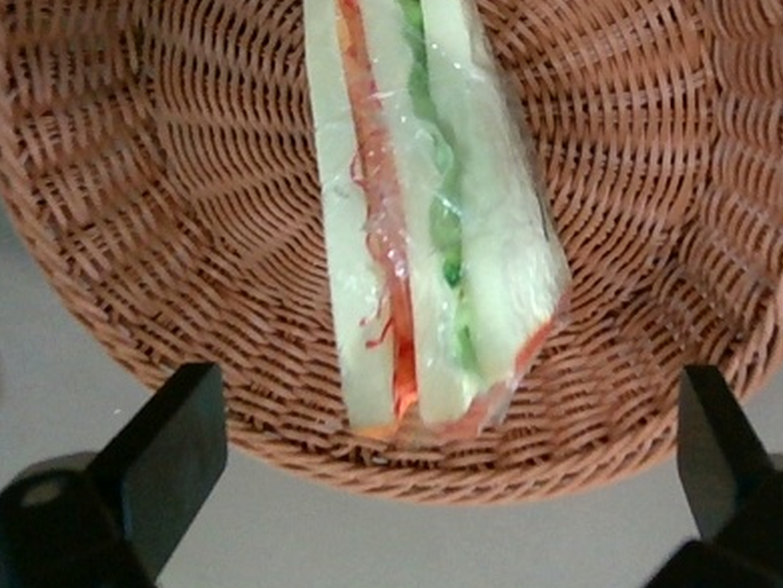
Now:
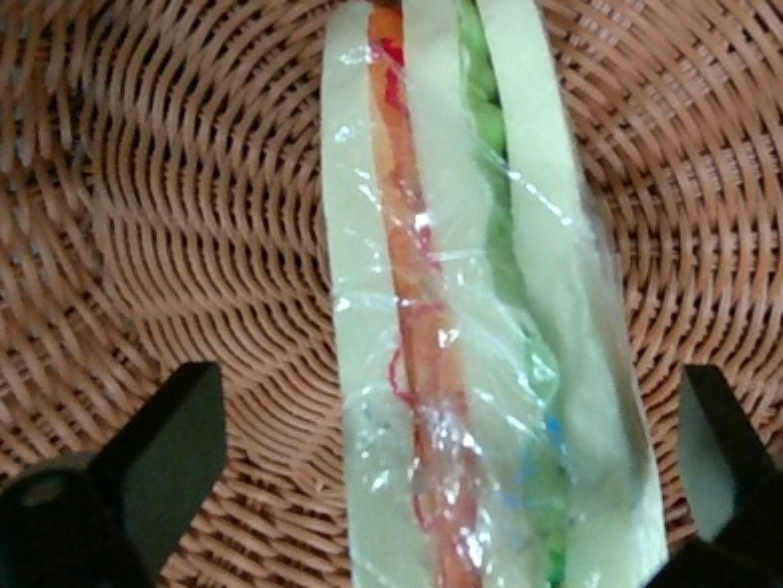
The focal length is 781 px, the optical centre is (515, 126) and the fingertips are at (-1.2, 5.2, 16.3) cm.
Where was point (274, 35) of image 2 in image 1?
out of view
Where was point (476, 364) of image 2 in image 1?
[402, 157]
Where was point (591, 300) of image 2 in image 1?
[476, 115]
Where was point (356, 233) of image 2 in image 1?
[328, 89]
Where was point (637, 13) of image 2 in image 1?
out of view
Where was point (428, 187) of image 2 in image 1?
[373, 54]
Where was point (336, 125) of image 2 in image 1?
[313, 23]
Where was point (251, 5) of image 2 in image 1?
out of view
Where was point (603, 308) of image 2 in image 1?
[485, 120]
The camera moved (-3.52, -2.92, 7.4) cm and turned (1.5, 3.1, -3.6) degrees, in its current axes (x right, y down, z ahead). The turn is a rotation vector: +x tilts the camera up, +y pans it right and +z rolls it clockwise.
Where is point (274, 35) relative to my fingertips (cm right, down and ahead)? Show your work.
Match in image 1: out of view, so can't triangulate
Estimated depth: about 19.4 cm
Right of the camera = (x - centre x) * depth / focal length = (274 - 515) * 19.4 / 781 = -6.0 cm
Down from the camera = (y - centre y) * depth / focal length = (35 - 126) * 19.4 / 781 = -2.3 cm
Offset = (right, down, depth) - fingertips = (-6.0, -2.3, 19.4) - (-1.2, 5.2, 16.3) = (-4.8, -7.5, 3.1) cm
Between the fingers? no
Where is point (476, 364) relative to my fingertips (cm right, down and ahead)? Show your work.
Match in image 1: (402, 157)
Lens distortion: small
Corrected for the turn = (402, 157) rotated by (-1.5, -3.1, 3.6) degrees = (356, 169)
Disparity in y = 169 - 364 = -195 px
Pixels from centre = 169 - 126 = 43 px
Depth = (focal length * move down - pixels from centre * move ahead) / disparity = (781 * (-2.92) - 43 * 7.4) / (-195) = (-2280.52 - 318.2) / (-195) = -2598.72 / (-195) = 13.3 cm
Right of the camera = (x - centre x) * depth / focal length = (476 - 515) * 13.3 / 781 = -0.7 cm
Down from the camera = (y - centre y) * depth / focal length = (364 - 126) * 13.3 / 781 = 4.1 cm
Offset = (right, down, depth) - fingertips = (-0.7, 4.1, 13.3) - (-1.2, 5.2, 16.3) = (0.5, -1.1, -3.0) cm
Between the fingers? maybe
